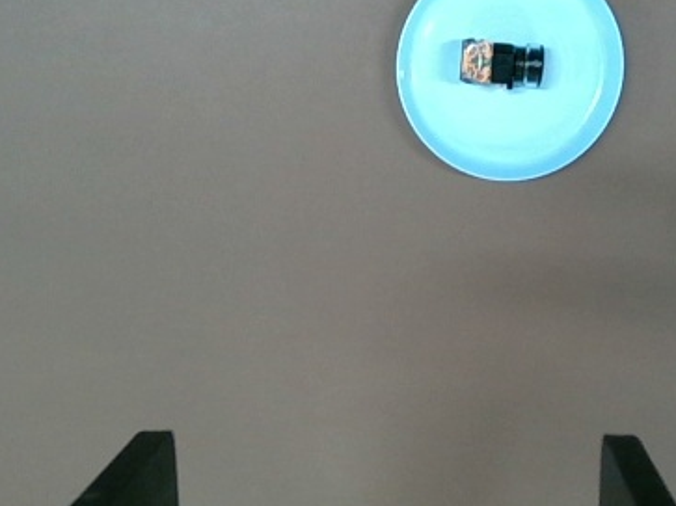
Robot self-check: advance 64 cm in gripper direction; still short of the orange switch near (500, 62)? no
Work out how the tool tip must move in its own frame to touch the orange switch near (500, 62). 6.2 cm right, then 13.7 cm up, then 42.4 cm forward
